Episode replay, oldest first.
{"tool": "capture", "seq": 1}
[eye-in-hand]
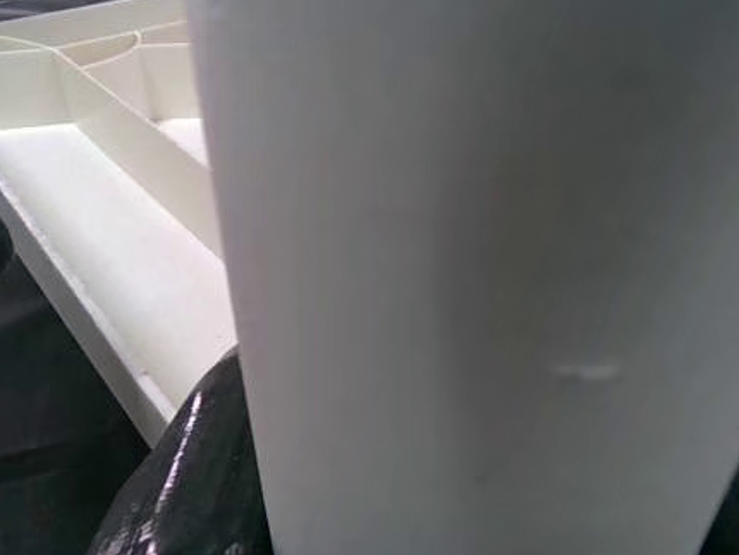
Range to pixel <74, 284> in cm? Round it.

about 15 centimeters

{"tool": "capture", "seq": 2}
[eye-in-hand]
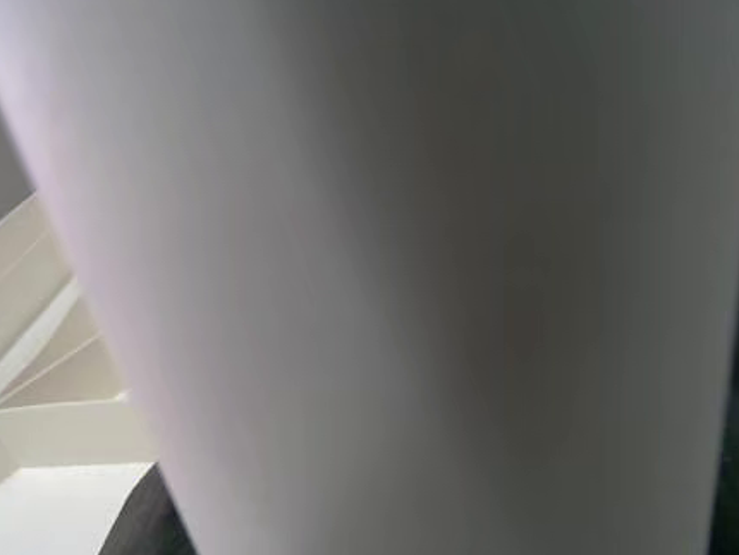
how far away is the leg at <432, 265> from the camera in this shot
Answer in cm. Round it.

about 5 centimeters

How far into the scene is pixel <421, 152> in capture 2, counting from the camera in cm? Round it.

about 4 centimeters

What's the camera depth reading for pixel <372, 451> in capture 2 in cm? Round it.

about 5 centimeters

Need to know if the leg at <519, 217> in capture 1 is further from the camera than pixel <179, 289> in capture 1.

no

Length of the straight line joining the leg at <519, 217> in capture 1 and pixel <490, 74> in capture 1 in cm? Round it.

about 1 centimeter

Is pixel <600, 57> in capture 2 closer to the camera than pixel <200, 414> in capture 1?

yes

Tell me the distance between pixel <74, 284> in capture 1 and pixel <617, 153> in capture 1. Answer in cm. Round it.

about 14 centimeters

